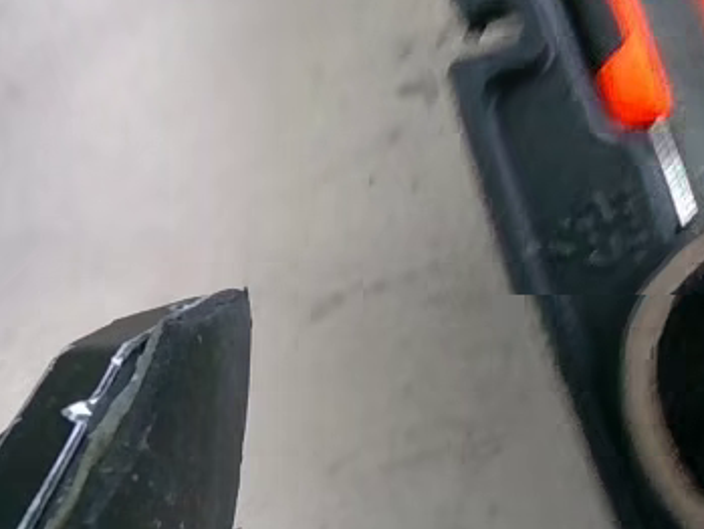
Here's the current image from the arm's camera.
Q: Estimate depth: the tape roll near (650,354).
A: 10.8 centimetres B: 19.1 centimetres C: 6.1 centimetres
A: A
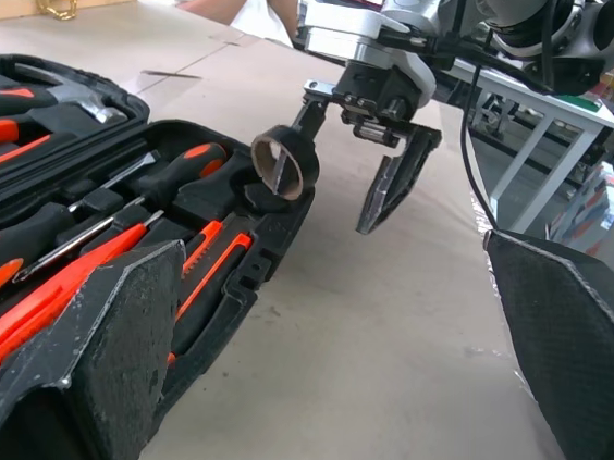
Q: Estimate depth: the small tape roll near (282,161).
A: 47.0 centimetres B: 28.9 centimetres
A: B
